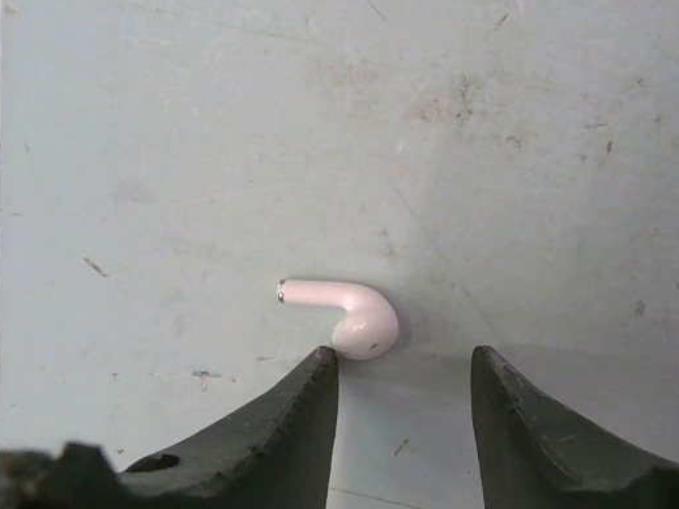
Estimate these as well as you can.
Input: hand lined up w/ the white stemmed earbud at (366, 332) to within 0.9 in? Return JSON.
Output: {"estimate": true}
